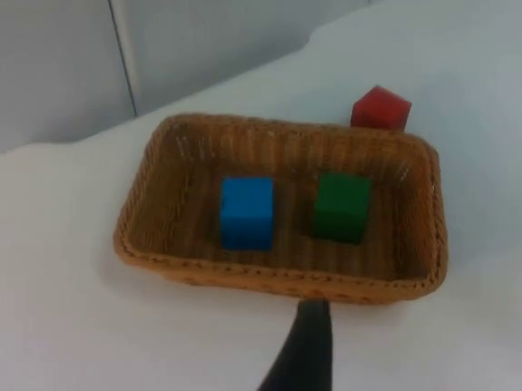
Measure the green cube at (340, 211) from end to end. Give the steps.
Actual span ~ 6.6 cm
Edges: (336, 240), (346, 174)
Span in pixels = sqrt((346 - 336)**2 + (240 - 174)**2) = 67 px
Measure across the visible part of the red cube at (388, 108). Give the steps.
Actual span ~ 6.5 cm
Edges: (353, 105), (410, 110)
Span in pixels = sqrt((410 - 353)**2 + (110 - 105)**2) = 57 px
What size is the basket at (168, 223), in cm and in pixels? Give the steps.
Actual span ~ 29.1 cm
Edges: (128, 192), (444, 224)
Span in pixels = sqrt((444 - 128)**2 + (224 - 192)**2) = 318 px
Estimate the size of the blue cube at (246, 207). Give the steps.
Actual span ~ 7.0 cm
Edges: (246, 178), (246, 249)
Span in pixels = 249 - 178 = 71 px
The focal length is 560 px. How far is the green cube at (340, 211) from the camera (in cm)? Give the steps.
Distance from the camera = focal length * actual span / span in pixels = 560 * 6.6 / 67 = 55.2 cm
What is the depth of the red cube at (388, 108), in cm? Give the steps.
Distance from the camera = focal length * actual span / span in pixels = 560 * 6.5 / 57 = 63.9 cm
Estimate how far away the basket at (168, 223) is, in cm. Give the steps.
Distance from the camera = focal length * actual span / span in pixels = 560 * 29.1 / 318 = 51.2 cm
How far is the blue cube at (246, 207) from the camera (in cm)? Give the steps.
Distance from the camera = focal length * actual span / span in pixels = 560 * 7.0 / 71 = 55.2 cm
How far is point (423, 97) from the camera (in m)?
0.731
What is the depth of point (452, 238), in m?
0.583
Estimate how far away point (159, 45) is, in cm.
66.7
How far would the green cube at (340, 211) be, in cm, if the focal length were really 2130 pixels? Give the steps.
Distance from the camera = focal length * actual span / span in pixels = 2130 * 6.6 / 67 = 209.8 cm
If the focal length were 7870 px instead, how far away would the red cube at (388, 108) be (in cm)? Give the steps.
Distance from the camera = focal length * actual span / span in pixels = 7870 * 6.5 / 57 = 897.5 cm
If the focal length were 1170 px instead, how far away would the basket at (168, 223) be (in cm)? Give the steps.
Distance from the camera = focal length * actual span / span in pixels = 1170 * 29.1 / 318 = 107.1 cm
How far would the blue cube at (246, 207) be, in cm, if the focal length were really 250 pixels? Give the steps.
Distance from the camera = focal length * actual span / span in pixels = 250 * 7.0 / 71 = 24.6 cm
